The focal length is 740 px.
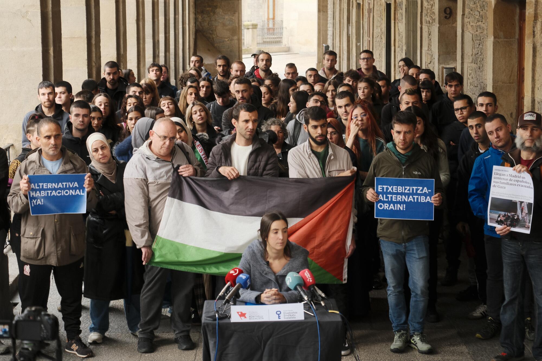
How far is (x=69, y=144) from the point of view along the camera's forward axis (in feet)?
25.3

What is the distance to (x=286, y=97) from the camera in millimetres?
10930

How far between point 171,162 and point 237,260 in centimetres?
107

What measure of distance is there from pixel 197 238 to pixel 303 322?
6.36ft

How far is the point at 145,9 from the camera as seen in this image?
72.4ft

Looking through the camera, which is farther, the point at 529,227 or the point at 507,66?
the point at 507,66

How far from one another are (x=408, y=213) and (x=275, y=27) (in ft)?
196

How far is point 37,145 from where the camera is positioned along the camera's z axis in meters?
6.52

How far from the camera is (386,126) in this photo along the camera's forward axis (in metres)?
9.41

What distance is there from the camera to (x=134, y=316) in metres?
7.06

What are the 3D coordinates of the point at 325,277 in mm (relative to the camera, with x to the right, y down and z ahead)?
(496, 890, 6711)

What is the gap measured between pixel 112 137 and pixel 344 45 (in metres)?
24.1

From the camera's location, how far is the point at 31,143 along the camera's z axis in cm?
668

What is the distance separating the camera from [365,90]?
10.1 metres

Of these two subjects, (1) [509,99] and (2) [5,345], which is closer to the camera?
(2) [5,345]

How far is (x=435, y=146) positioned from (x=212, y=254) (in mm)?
2496

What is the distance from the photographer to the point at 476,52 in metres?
12.8

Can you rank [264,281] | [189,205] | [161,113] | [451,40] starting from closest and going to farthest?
[264,281] → [189,205] → [161,113] → [451,40]

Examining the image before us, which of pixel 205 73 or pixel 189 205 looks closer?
pixel 189 205

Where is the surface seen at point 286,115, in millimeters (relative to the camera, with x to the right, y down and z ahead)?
(220, -898, 10203)

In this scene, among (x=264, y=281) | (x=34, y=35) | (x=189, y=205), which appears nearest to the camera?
(x=264, y=281)

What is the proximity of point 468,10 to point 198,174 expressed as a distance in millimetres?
8014

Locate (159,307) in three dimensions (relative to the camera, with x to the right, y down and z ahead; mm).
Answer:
(-1021, 1164, 6723)
